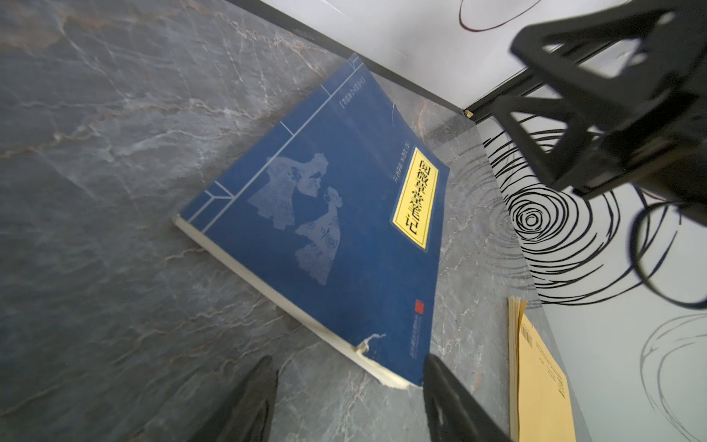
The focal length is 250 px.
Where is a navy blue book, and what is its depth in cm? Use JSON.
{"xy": [320, 217], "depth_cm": 12.9}
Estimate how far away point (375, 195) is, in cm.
16.4
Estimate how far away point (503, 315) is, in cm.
28.4
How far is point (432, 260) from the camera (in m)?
0.183
